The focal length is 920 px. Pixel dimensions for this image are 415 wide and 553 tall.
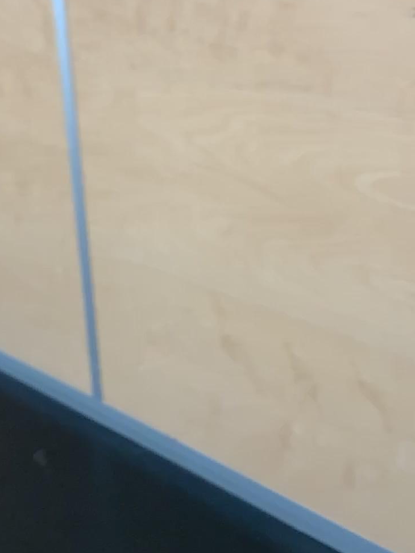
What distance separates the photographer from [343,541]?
2147 millimetres

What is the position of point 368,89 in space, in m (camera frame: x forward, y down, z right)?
(1.65, -0.34, 0.30)

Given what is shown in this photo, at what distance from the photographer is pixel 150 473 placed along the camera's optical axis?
2464 millimetres

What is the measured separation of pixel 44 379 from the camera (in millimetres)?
2710

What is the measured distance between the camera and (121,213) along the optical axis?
222cm

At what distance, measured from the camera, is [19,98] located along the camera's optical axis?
2.31 metres

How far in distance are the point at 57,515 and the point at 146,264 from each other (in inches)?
26.1

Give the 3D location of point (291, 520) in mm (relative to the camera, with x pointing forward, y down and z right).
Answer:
(2224, 563, 197)

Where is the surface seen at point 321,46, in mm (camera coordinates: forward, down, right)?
(1680, -428, 215)

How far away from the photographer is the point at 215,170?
197 cm

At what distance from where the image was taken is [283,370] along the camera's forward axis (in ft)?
6.76

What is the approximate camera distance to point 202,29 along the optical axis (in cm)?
184

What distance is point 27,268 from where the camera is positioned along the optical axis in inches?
101
